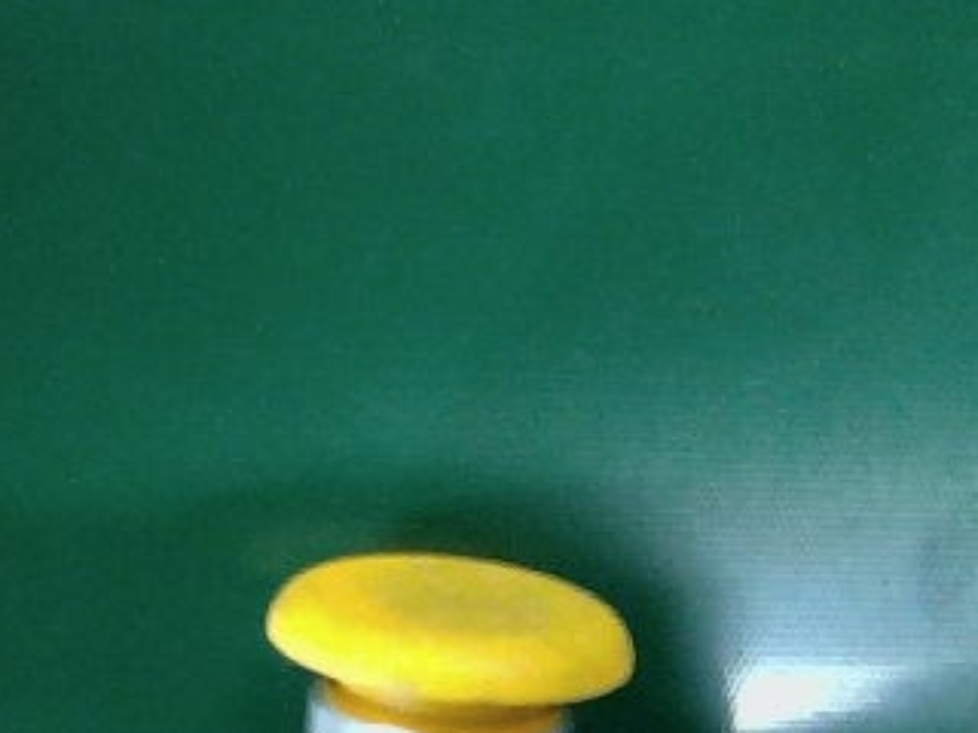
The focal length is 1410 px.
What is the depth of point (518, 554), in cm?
17.0
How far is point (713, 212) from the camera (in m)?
0.167
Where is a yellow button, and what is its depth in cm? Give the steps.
Location: (453, 649)
Opposite edges: (266, 630), (631, 666)
Span in pixels = sqrt((631 - 266)^2 + (666 - 630)^2) = 367 px
Real span: about 4.1 cm
Distance = focal length * real span / span in pixels = 1410 * 4.1 / 367 = 15.8 cm
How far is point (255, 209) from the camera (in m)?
0.161
